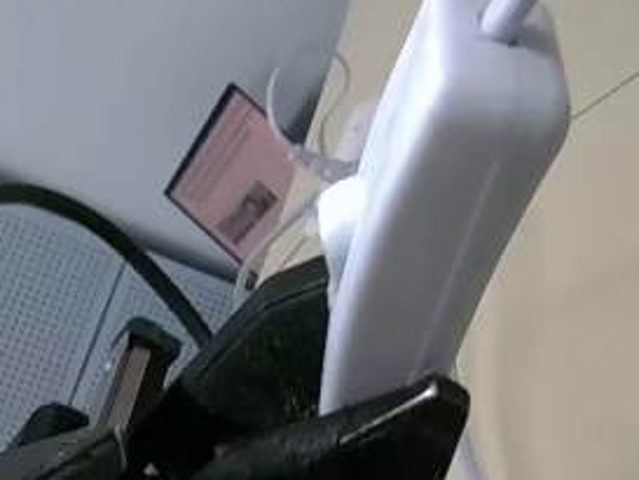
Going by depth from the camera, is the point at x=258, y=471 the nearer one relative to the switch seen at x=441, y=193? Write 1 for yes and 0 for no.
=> 0
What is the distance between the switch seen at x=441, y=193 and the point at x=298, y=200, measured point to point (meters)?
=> 0.582m.
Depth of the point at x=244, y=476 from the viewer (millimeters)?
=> 108mm.
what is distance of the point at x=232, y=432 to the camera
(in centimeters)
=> 15.4cm.
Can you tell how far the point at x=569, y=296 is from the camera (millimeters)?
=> 301mm.
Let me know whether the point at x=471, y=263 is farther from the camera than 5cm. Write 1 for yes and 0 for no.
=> 1
